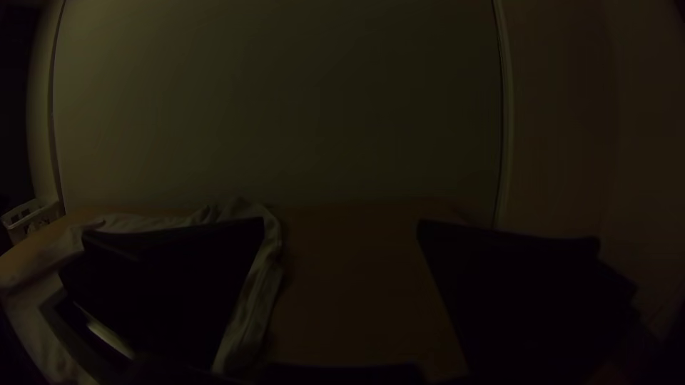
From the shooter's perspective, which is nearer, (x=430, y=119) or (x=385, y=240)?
(x=385, y=240)

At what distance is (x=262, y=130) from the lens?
1.830 ft

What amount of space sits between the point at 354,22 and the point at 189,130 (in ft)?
1.624

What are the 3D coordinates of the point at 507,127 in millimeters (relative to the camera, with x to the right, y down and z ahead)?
(492, -105, 600)

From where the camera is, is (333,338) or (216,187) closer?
(333,338)

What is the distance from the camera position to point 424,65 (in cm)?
55.1

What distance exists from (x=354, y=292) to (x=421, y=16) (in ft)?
2.045

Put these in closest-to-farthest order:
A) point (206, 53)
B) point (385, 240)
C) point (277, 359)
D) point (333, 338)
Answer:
point (277, 359) → point (333, 338) → point (385, 240) → point (206, 53)

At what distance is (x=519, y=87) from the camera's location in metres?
0.550

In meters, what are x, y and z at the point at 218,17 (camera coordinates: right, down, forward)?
(-0.317, -0.377, 0.495)

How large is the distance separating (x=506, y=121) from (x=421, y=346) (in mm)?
661

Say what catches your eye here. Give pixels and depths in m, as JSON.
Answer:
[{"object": "pale vertical strip", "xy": [507, 129], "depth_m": 0.601}]

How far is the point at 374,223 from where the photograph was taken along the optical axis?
1.480 ft

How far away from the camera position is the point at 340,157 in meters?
0.580

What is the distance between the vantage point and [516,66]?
54.2cm

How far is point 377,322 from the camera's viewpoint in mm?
211

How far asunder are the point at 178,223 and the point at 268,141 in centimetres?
29.2

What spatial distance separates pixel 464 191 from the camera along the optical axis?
24.43 inches
